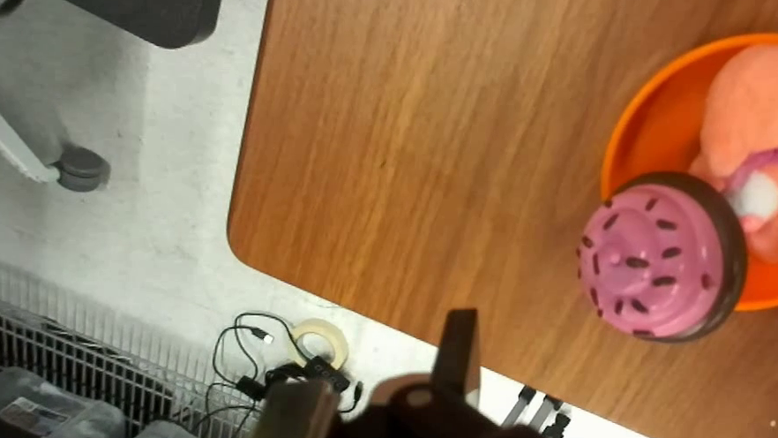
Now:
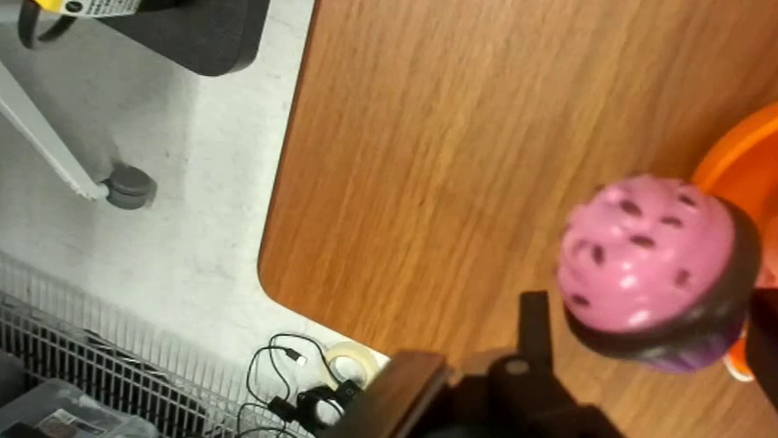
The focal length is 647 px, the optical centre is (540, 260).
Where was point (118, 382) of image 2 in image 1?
[80, 368]
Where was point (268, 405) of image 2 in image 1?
[236, 385]
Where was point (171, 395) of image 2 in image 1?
[136, 378]
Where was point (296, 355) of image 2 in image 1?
[263, 334]
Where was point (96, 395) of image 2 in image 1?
[58, 381]
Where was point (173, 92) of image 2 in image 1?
[122, 70]
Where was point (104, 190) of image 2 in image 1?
[54, 172]
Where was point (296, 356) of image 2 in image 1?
[263, 335]
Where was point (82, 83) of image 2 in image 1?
[25, 62]
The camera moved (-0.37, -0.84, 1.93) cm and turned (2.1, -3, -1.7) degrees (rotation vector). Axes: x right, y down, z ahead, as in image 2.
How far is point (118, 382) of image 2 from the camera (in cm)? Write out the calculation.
In image 1: (80, 368)
Lens distortion: small
Corrected for the turn = (80, 368) rotated by (-2.1, 3, 1.7) degrees = (123, 375)
Parallax in y = 375 - 382 = -7 px, too small to triangulate
Depth ≈ 129.1 cm
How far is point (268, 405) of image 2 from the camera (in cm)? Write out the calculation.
In image 1: (236, 385)
Lens distortion: small
Corrected for the turn = (236, 385) rotated by (-2.1, 3, 1.7) degrees = (270, 398)
Parallax in y = 398 - 405 = -7 px, too small to triangulate
Depth ≈ 131.1 cm
